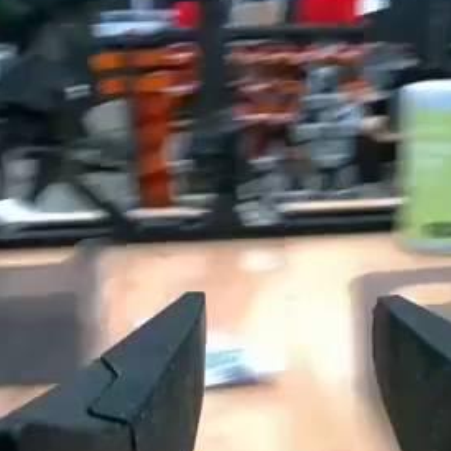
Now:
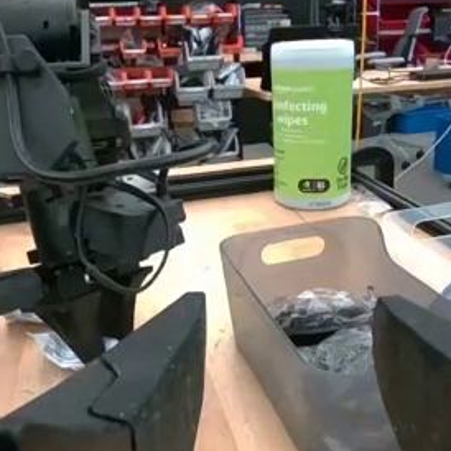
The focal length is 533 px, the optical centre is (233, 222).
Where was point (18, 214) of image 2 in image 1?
[152, 236]
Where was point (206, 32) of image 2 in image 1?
[328, 70]
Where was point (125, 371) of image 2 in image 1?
on the gripper
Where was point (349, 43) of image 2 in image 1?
out of view
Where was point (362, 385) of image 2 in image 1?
out of view
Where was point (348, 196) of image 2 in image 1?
out of view
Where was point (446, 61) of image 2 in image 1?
out of view
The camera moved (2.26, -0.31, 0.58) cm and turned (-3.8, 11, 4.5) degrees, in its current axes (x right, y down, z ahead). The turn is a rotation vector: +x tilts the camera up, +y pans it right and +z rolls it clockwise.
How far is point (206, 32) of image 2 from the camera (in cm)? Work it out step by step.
Match in image 1: (328, 70)
Lens distortion: small
With the camera's turn undone = (328, 70) rotated by (3.8, -11, -4.5) degrees = (212, 30)
Disparity in x = 212 − 206 = 6 px, too small to triangulate
Estimated depth ≈ 224.6 cm
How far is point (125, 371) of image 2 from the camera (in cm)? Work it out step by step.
Match in image 1: it moves with the camera, so can't triangulate
Estimated depth ≈ 7.0 cm
